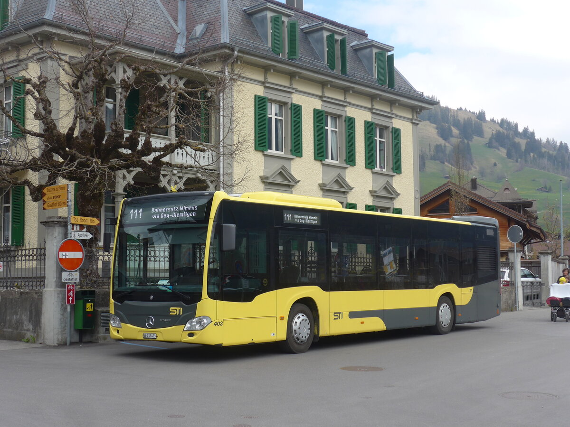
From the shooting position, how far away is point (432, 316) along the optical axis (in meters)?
17.9

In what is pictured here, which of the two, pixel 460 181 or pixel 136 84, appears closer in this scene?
pixel 136 84

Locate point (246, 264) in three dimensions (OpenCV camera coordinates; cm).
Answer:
(-66, 90, 1292)

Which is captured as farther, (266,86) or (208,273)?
(266,86)

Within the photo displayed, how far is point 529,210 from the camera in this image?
7238 cm

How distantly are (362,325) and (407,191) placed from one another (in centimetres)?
1890

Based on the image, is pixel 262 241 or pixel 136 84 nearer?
pixel 262 241

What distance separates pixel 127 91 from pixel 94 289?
15.0 feet

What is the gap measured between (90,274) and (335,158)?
15.2 meters

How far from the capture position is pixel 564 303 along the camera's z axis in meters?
22.4

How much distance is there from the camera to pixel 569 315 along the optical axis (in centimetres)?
2242

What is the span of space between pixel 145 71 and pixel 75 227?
4.38 metres

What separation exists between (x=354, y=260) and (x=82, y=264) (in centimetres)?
588

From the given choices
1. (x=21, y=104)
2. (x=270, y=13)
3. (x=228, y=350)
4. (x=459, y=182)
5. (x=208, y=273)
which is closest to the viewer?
(x=208, y=273)

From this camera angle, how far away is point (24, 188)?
23.0m

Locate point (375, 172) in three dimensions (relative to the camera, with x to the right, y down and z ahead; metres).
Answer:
(3.89, -1.76, 31.77)

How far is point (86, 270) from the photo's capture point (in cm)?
1694

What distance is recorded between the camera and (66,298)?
51.4 ft

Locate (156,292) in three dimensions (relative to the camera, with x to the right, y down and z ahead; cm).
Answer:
(-219, 134, 1265)

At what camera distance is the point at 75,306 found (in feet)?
51.9

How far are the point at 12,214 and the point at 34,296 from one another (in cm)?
793

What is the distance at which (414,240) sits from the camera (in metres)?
17.3

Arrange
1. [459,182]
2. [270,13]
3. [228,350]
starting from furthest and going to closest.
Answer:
1. [459,182]
2. [270,13]
3. [228,350]
